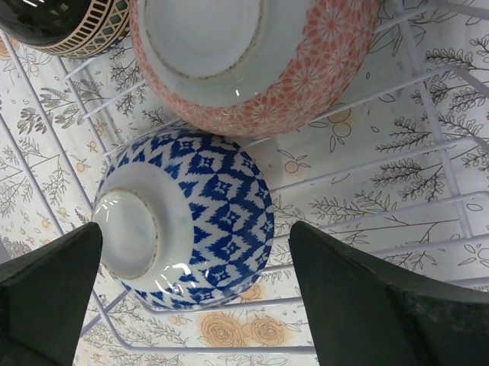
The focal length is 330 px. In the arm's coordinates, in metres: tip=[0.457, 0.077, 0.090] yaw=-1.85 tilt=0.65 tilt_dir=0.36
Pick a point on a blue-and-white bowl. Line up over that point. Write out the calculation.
Blue-and-white bowl: pixel (183, 210)
Going straight down, the gripper lands at: (204, 218)
Error right in the image ≈ -0.009 m
Error up in the image ≈ 0.004 m
Image right, in the arm's axes = (cos(yaw), sin(yaw)) = (cos(-1.85), sin(-1.85)) = (-0.276, -0.961)
Image up, in the arm's axes = (-sin(yaw), cos(yaw)) = (0.961, -0.276)
Move = error right · image right + error up · image up = -0.009 · (-0.276, -0.961) + 0.004 · (0.961, -0.276) = (0.006, 0.008) m
Goal = tip + move = (0.457, 0.077) + (0.006, 0.008) = (0.463, 0.085) m
Length of the move = √(0.006² + 0.008²) = 0.010 m
Lined up before moving (within 0.02 m)? 0.010 < 0.02, so yes
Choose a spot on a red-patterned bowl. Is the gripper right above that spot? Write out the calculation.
Red-patterned bowl: pixel (249, 62)
Going straight down, the gripper lands at: (204, 218)
Error right in the image ≈ 0.019 m
Error up in the image ≈ 0.070 m
Image right, in the arm's axes = (cos(yaw), sin(yaw)) = (cos(-1.85), sin(-1.85)) = (-0.276, -0.961)
Image up, in the arm's axes = (-sin(yaw), cos(yaw)) = (0.961, -0.276)
Move = error right · image right + error up · image up = 0.019 · (-0.276, -0.961) + 0.070 · (0.961, -0.276) = (0.062, -0.038) m
Goal = tip + move = (0.457, 0.077) + (0.062, -0.038) = (0.519, 0.039) m
Length of the move = √(0.062² + (-0.038)²) = 0.073 m
Lined up (within 0.02 m)? 0.073 ≥ 0.02, so no
